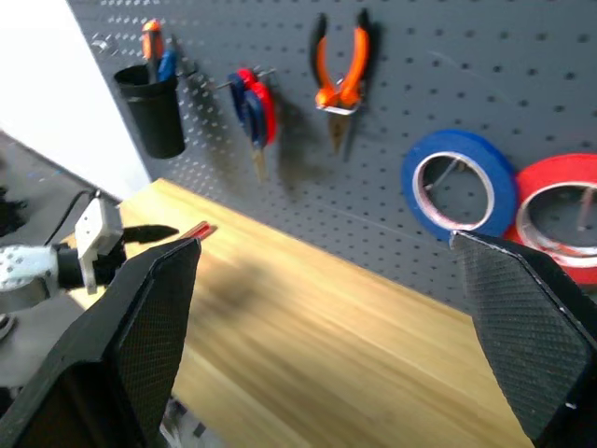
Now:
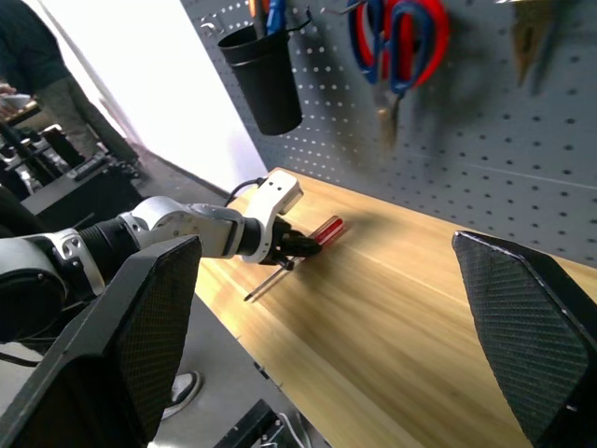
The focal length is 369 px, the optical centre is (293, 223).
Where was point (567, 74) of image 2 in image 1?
[361, 154]
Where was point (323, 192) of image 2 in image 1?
[200, 206]
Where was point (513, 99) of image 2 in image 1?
[334, 162]
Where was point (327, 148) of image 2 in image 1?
[207, 170]
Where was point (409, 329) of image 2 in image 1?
[260, 322]
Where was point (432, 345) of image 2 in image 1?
[275, 334]
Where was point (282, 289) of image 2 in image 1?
hidden
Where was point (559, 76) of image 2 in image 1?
[357, 154]
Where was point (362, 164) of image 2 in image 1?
[235, 188]
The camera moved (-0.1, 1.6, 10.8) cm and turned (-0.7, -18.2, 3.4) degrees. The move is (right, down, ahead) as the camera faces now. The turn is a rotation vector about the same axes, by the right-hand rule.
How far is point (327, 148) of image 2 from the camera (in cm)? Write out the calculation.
In image 1: (207, 170)
Lens distortion: small
Corrected for the turn = (207, 170) rotated by (0.7, 18.2, -3.4) degrees = (323, 168)
Disparity in y = 168 - 148 = 20 px
Pixels from centre = 168 - 223 = -55 px
Depth = (focal length * move down - pixels from centre * move ahead) / disparity = (369 * 1.6 - (-55) * 10.8) / 20 = (590.4 - (-594)) / 20 = 1184.4 / 20 = 59.2 cm
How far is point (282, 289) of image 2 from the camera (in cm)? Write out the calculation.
In image 1: hidden, so can't triangulate
Estimated depth ~ 51.9 cm
